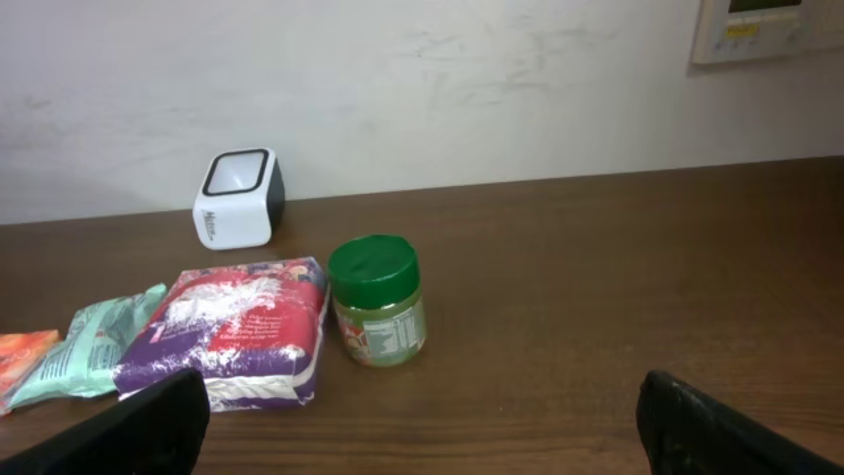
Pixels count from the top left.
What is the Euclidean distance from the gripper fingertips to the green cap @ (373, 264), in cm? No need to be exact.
That's about 21 centimeters.
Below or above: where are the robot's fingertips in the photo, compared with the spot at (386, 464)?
In the photo, the robot's fingertips are above the spot at (386, 464).
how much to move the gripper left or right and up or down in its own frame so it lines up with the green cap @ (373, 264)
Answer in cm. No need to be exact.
Shift 3 centimeters left and 7 centimeters down.
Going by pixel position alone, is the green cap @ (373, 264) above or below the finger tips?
In the photo, the green cap @ (373, 264) is above the finger tips.
